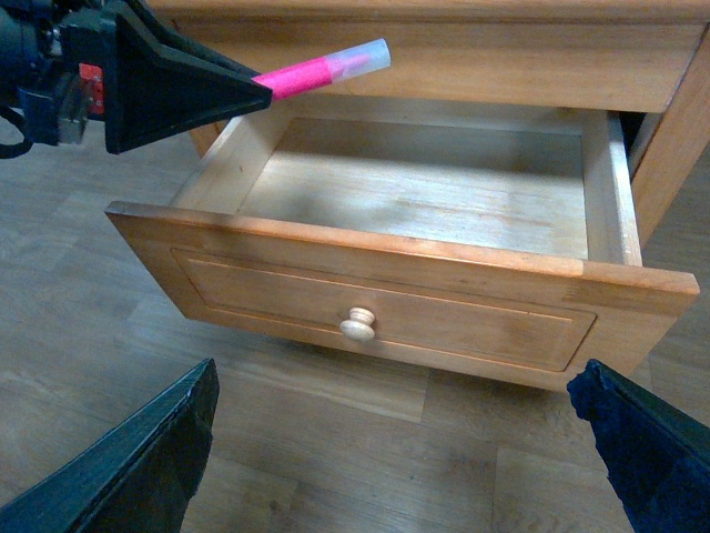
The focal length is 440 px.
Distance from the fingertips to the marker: 0.196m.
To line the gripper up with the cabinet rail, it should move 0.055m right and 0.054m up.
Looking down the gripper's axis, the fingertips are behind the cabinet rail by 0.276m.
